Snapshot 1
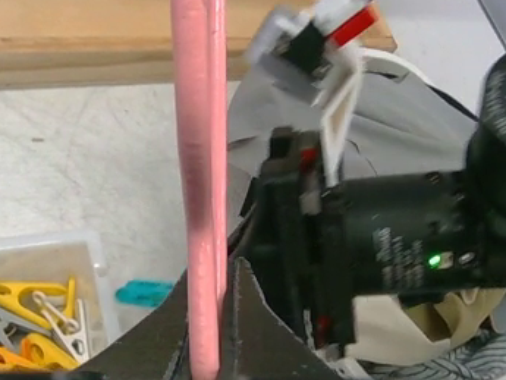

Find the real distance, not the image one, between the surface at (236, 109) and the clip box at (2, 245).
~225 mm
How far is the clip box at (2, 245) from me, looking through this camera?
~381 mm
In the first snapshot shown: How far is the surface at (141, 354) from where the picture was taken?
~84 mm
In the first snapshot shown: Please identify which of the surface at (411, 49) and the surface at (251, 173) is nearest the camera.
the surface at (251, 173)
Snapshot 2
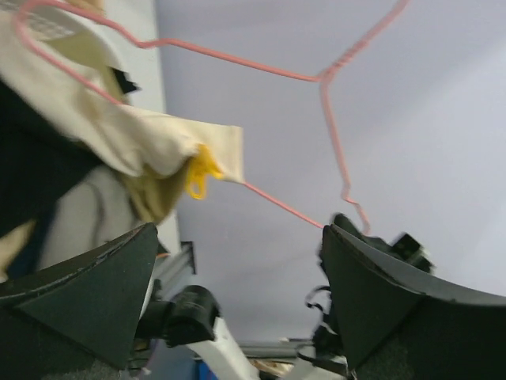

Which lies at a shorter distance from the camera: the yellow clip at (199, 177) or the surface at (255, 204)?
the yellow clip at (199, 177)
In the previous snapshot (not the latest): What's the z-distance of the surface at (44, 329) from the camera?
~408 mm
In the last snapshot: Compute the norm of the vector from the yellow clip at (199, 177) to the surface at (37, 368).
~221 mm
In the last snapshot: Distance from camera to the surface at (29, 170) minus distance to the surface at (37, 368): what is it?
~152 mm
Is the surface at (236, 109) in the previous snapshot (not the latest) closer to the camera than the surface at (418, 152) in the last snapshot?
yep
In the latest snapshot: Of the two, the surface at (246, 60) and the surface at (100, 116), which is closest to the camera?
the surface at (100, 116)
